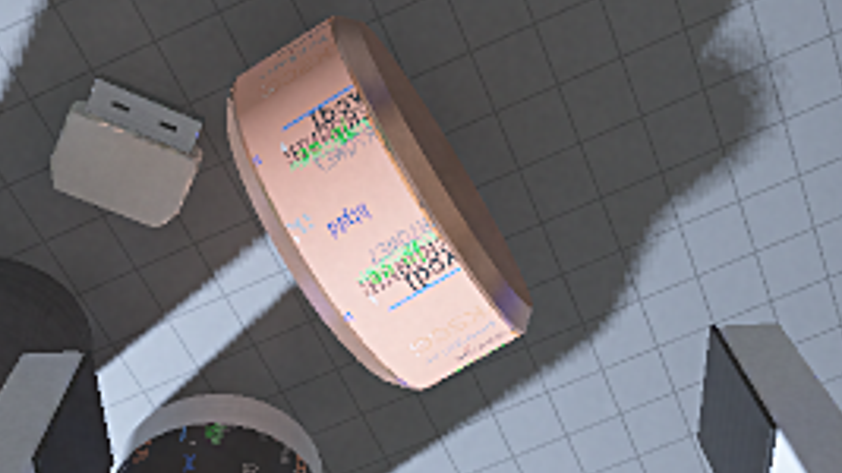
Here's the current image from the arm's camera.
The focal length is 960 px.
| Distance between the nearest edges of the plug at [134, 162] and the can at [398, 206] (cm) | 1.9 |
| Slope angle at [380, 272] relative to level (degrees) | 5 |
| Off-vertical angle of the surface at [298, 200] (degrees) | 56 |
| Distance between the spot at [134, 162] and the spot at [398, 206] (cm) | 9.8 |
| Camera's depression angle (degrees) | 65 |
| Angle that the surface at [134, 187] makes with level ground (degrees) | 1 |
